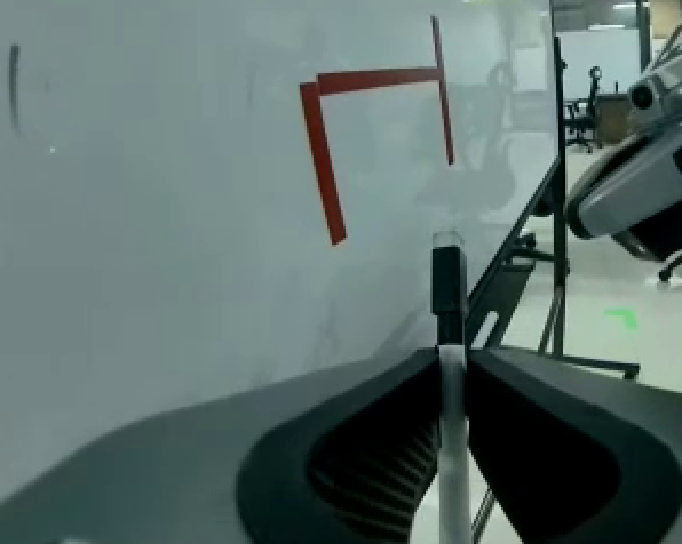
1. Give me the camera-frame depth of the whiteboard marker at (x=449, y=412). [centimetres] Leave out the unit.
11
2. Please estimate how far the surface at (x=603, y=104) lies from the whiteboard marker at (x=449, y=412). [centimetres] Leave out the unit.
471
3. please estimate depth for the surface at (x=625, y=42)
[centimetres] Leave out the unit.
255
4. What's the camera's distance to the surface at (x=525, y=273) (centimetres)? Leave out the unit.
36
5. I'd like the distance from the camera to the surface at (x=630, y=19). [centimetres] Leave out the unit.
240
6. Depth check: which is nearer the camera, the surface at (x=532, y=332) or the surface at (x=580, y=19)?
surface at (x=532, y=332)
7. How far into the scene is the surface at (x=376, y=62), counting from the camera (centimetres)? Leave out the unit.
17
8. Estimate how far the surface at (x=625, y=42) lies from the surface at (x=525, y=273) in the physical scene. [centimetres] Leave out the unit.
468
